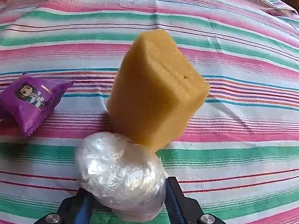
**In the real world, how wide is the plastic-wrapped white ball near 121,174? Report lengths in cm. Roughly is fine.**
4 centimetres

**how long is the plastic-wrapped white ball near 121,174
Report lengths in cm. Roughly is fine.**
6 centimetres

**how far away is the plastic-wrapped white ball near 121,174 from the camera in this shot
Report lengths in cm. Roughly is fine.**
10 centimetres

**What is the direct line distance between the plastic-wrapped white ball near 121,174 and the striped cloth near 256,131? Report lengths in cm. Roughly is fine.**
14 centimetres

